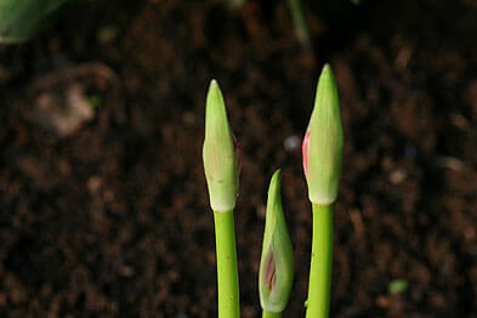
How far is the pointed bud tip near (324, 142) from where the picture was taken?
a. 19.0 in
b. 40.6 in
a. 19.0 in
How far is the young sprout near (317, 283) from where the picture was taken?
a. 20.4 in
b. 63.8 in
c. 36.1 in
a. 20.4 in
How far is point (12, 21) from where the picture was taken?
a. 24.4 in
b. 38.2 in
a. 24.4 in
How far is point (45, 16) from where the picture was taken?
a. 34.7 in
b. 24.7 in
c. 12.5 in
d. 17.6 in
b. 24.7 in
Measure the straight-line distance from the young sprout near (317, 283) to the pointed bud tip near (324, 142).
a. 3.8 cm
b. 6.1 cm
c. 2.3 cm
b. 6.1 cm
